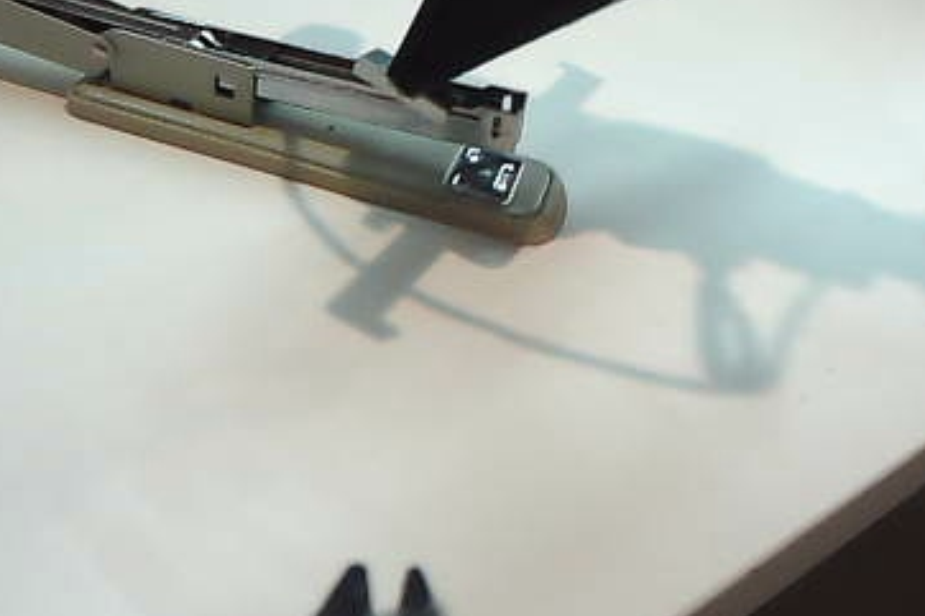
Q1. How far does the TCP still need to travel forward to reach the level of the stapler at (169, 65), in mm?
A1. About 267 millimetres.

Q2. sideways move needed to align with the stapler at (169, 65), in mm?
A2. Left: 96 millimetres.

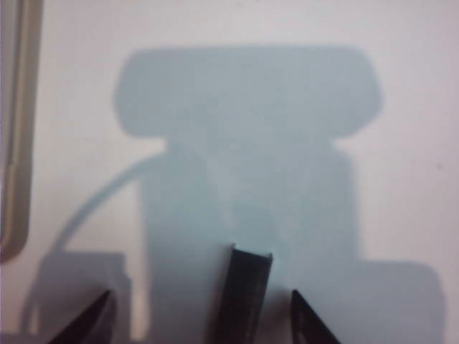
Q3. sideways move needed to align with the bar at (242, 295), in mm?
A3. Right: 12 millimetres.

